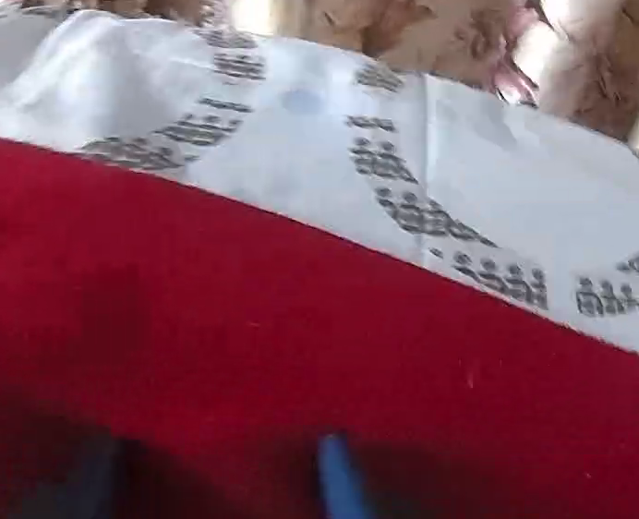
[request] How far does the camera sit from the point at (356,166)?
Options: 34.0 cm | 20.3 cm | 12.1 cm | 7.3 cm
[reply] 20.3 cm
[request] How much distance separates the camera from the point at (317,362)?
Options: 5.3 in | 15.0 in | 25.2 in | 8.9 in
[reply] 5.3 in
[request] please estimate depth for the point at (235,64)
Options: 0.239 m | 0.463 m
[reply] 0.239 m
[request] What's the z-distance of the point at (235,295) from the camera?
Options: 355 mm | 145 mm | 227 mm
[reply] 145 mm
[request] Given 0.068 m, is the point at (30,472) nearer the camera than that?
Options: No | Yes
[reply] No
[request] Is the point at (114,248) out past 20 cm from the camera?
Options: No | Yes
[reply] No
